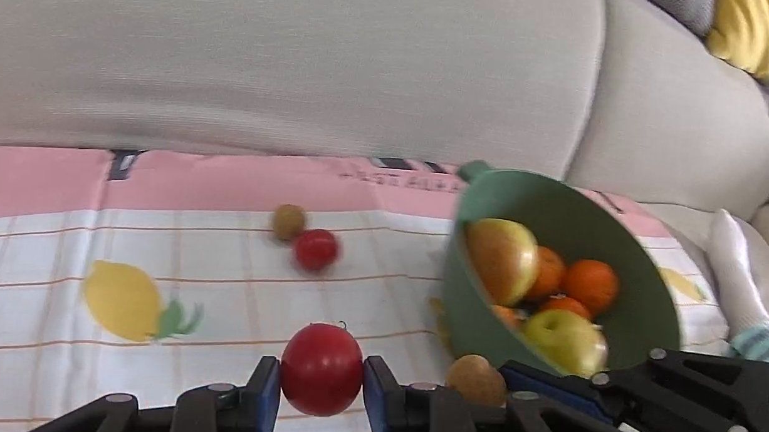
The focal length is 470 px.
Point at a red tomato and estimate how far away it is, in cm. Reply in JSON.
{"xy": [322, 360], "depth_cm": 14.0}
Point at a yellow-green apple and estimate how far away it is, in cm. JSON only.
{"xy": [566, 337], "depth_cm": 25.4}
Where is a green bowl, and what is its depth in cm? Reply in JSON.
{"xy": [562, 219], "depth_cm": 34.8}
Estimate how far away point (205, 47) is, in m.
0.377
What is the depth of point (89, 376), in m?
0.231
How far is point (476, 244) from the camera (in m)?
0.305
